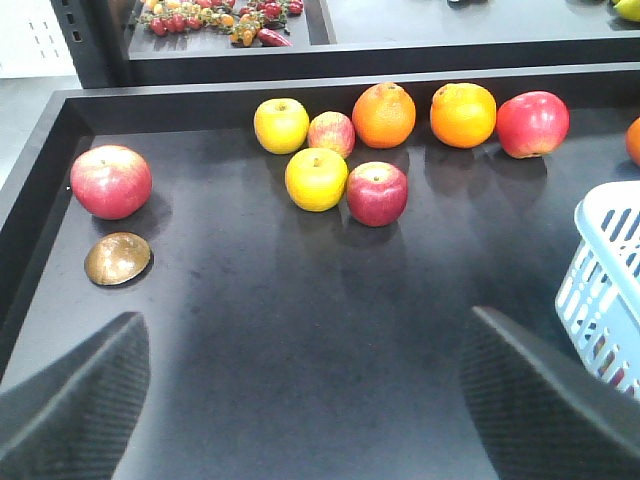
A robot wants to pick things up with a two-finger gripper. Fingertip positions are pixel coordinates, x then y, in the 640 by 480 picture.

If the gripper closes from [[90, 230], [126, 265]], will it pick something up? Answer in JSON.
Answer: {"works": false, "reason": "finger_hits_object"}

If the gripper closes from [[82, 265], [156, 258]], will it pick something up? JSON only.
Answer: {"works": true}

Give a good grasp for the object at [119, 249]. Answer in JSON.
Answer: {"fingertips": [[83, 264], [155, 258]]}

